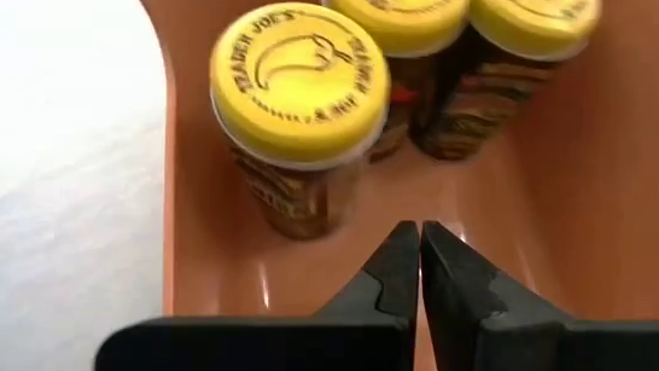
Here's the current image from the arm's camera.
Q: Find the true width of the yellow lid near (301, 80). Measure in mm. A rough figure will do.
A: Roughly 51 mm.
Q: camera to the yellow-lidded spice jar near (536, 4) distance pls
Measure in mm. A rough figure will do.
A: Roughly 138 mm.
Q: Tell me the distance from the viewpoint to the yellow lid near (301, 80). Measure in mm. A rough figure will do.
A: Roughly 113 mm.
